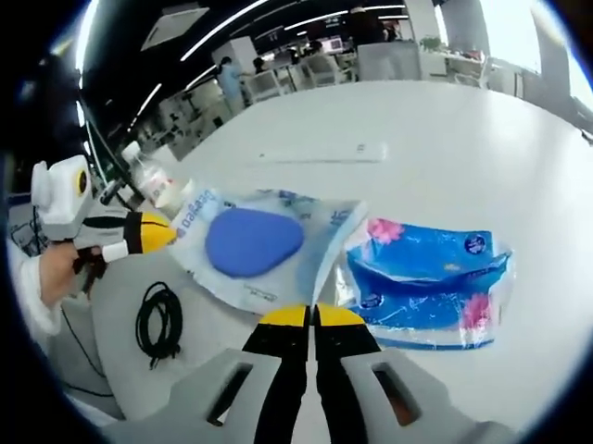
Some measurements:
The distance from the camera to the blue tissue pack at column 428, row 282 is 0.117 meters.
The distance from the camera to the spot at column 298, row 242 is 0.160 meters.
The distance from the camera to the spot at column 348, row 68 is 2.077 meters.
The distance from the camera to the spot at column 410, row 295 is 0.125 meters.
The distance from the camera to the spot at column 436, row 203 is 0.179 meters.
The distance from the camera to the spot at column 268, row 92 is 2.398 meters.
